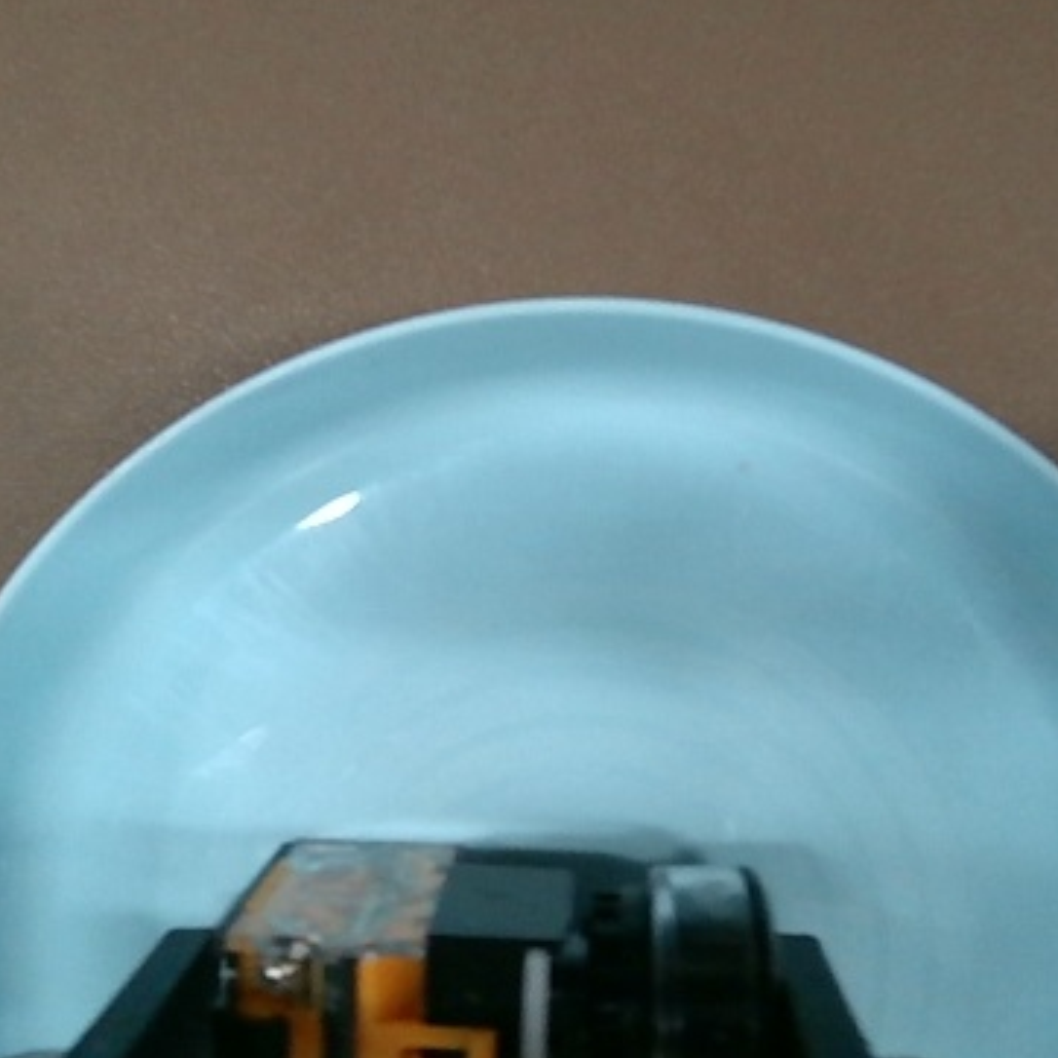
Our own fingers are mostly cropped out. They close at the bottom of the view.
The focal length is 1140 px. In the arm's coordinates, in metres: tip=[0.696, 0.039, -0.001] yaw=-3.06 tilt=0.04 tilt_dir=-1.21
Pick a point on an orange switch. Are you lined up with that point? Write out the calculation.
Orange switch: pixel (477, 1015)
Spot straight below the gripper: (490, 1013)
Gap right in the picture ≈ 0.001 m
Gap up in the picture ≈ 0.016 m
Picture right, in the arm's axes = (cos(yaw), sin(yaw)) = (cos(-3.06), sin(-3.06)) = (-0.997, -0.082)
Picture up, in the arm's axes = (-sin(yaw), cos(yaw)) = (0.082, -0.997)
Move = gap right * picture right + gap up * picture up = 0.001 * (-0.997, -0.082) + 0.016 * (0.082, -0.997) = (0.000, -0.016) m
Goal = tip + move = (0.696, 0.039) + (0.000, -0.016) = (0.696, 0.023) m
Distance to move = sqrt(0.000^2 + (-0.016)^2) = 0.016 m
Lined up (within 0.02 m)? 0.016 < 0.02, so yes
